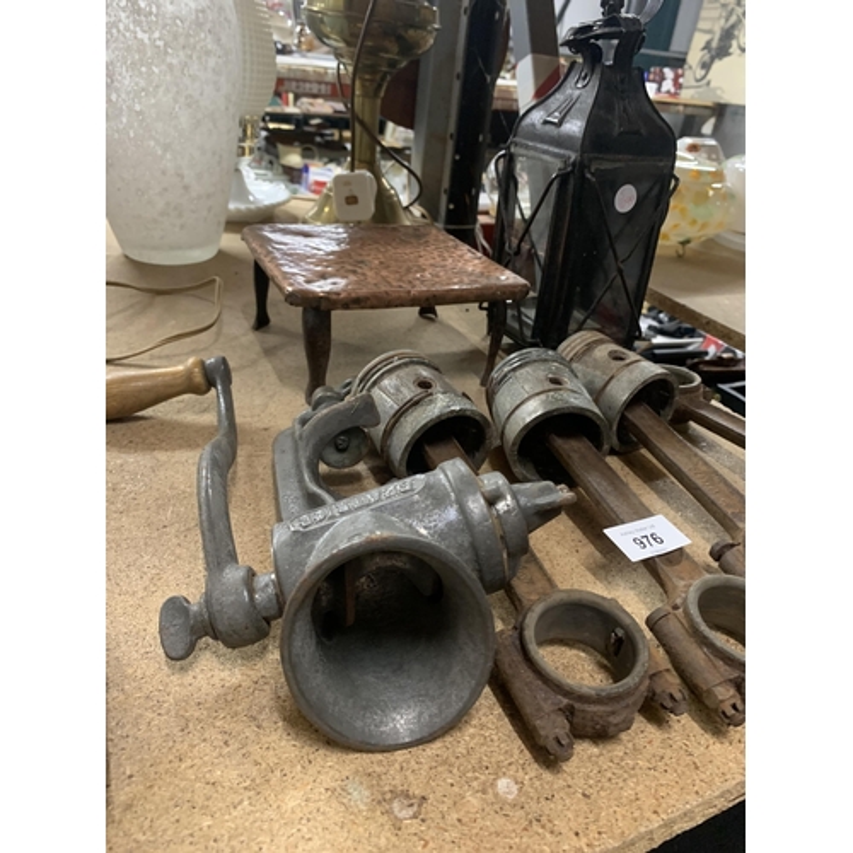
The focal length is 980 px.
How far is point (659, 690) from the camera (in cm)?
38.2
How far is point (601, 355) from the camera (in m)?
0.55
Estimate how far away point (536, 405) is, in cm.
49.4
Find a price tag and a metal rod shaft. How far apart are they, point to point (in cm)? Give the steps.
Price tag: at (647, 538), depth ≈ 46.1 cm
Metal rod shaft: at (621, 507), depth ≈ 47.7 cm
Gap across the image ≈ 1.6 cm
Depth gap = 47.7 − 46.1 = 1.6 cm
Distance = √(gap across the image² + depth gap²) = √(1.6² + 1.6²) = 2.3 cm
